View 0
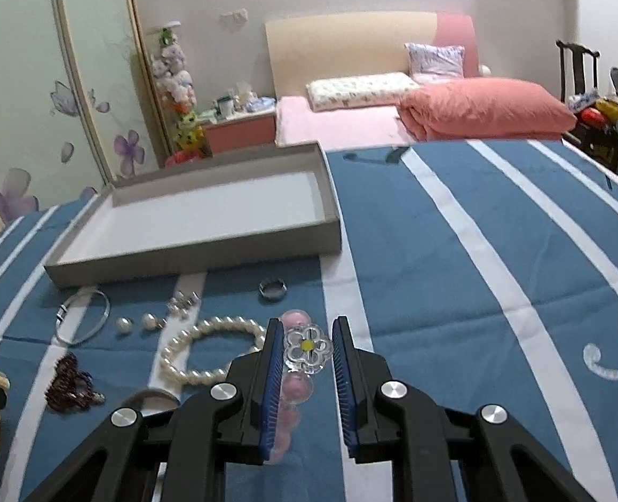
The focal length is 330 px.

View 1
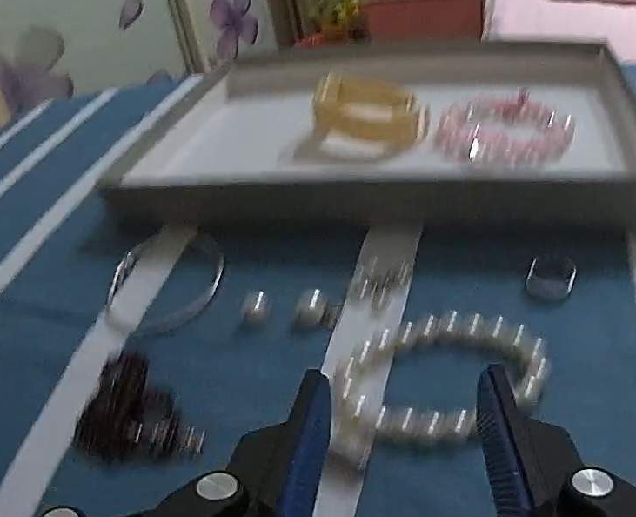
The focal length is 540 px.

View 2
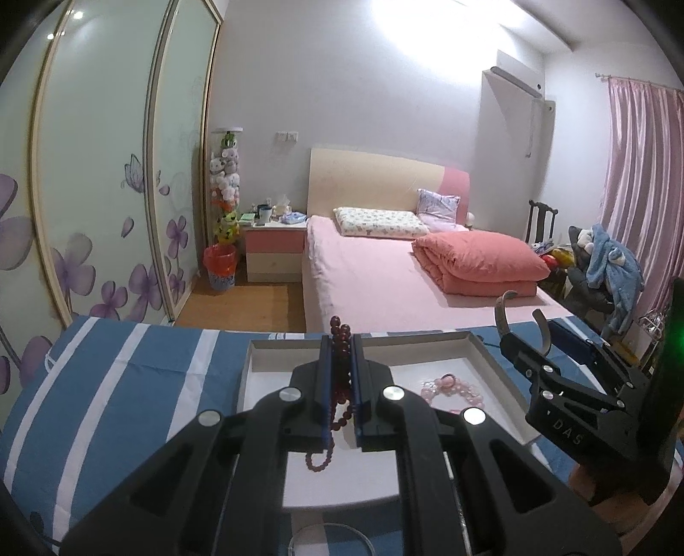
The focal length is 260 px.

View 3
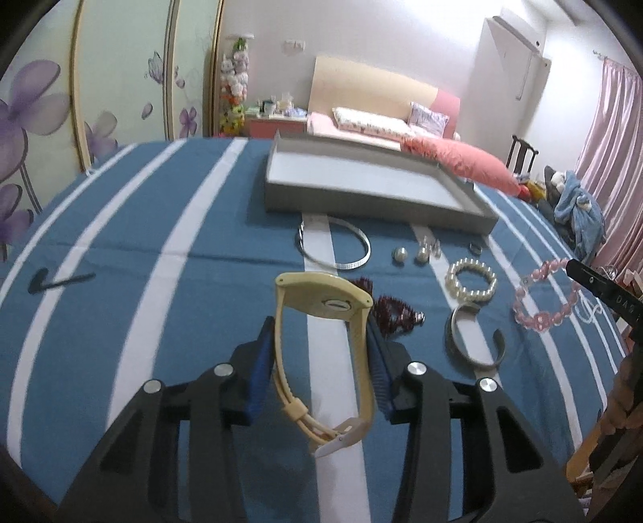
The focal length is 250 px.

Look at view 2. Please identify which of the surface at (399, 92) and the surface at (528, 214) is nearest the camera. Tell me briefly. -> The surface at (399, 92), by the look of it.
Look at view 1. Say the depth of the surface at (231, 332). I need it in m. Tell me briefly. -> Maybe 0.24m.
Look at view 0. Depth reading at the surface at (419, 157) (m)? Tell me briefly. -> Approximately 0.44m.
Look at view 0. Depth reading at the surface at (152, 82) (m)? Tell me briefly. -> 1.91m or so.
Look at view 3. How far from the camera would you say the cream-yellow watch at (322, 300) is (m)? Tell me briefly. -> 0.12m, roughly.
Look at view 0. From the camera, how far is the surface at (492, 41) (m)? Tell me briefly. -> The surface at (492, 41) sits about 1.85m away.
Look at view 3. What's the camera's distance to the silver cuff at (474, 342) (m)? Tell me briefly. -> It's 0.18m away.
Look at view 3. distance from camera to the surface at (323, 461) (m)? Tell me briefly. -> 0.10m.
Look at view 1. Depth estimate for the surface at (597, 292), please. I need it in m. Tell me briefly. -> That's 0.21m.
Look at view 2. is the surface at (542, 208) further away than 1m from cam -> yes
